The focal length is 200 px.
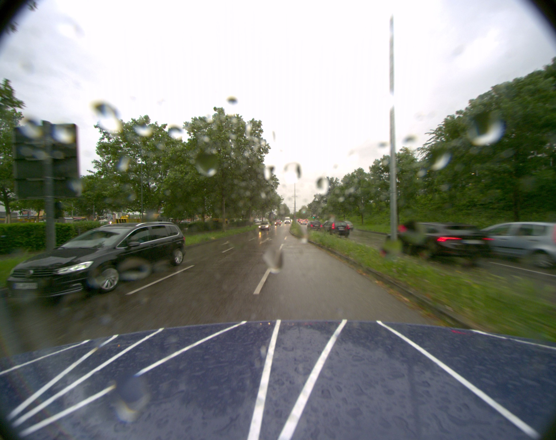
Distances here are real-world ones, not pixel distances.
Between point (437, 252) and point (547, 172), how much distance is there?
12164mm

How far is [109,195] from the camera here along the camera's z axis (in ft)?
67.3

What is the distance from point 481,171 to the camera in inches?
484

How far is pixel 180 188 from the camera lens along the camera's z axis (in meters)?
21.5

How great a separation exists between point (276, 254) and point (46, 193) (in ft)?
29.3

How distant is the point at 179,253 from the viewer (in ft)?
24.5

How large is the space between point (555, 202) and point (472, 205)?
48.4 feet

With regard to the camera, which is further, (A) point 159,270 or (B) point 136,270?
(A) point 159,270

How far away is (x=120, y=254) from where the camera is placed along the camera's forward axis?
5056mm

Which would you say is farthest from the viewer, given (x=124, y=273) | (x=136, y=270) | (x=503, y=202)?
(x=503, y=202)

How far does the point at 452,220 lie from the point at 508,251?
22.5 metres

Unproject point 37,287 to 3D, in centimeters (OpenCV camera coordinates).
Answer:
(-484, 131, 391)

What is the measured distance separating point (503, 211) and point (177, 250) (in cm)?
2920

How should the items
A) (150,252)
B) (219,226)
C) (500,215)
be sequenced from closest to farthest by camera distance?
(150,252) < (500,215) < (219,226)

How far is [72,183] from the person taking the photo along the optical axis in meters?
7.00

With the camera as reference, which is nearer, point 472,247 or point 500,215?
point 472,247

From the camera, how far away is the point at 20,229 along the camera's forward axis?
11.7 meters

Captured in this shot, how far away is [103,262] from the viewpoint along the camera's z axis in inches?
179

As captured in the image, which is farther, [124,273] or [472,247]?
[472,247]

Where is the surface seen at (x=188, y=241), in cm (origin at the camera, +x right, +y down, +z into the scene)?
(-692, 149, 1488)

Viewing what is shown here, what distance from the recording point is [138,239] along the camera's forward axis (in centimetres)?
621

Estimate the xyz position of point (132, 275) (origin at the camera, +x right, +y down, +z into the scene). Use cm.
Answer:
(-393, 142, 521)

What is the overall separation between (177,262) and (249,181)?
18391 millimetres
